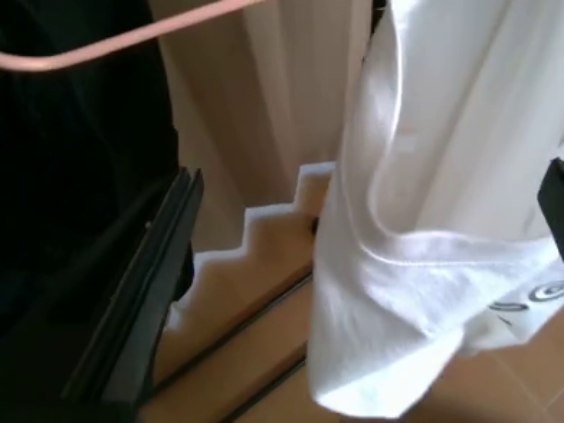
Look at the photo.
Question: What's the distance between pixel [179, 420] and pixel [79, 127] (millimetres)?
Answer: I'd say 1001 millimetres.

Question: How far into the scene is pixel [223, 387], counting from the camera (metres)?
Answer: 1.17 metres or so.

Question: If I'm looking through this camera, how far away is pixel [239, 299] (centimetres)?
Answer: That's 126 centimetres.

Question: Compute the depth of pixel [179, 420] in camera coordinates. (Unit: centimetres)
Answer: Approximately 116 centimetres.

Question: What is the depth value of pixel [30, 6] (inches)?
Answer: Maybe 12 inches.

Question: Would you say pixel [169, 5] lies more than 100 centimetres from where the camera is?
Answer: No

